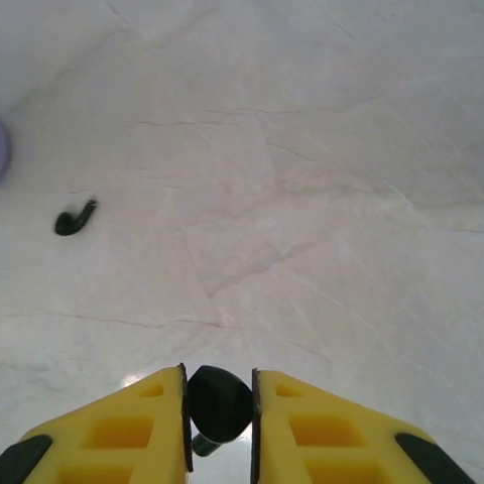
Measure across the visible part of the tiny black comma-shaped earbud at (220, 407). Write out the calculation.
True size ≈ 1.7 cm
Endpoints: (215, 367), (225, 442)
Size in pixels = √((225 - 215)² + (442 - 367)²) = 76 px
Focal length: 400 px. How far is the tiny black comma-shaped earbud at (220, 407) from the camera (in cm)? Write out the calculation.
Depth = focal length · true size / size in pixels = 400 · 1.7 / 76 = 8.9 cm
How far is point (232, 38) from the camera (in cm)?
21.4
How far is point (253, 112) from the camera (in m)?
0.210
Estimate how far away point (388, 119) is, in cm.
18.5
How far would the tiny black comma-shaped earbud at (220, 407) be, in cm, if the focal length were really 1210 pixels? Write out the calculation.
Depth = focal length · true size / size in pixels = 1210 · 1.7 / 76 = 27.1 cm
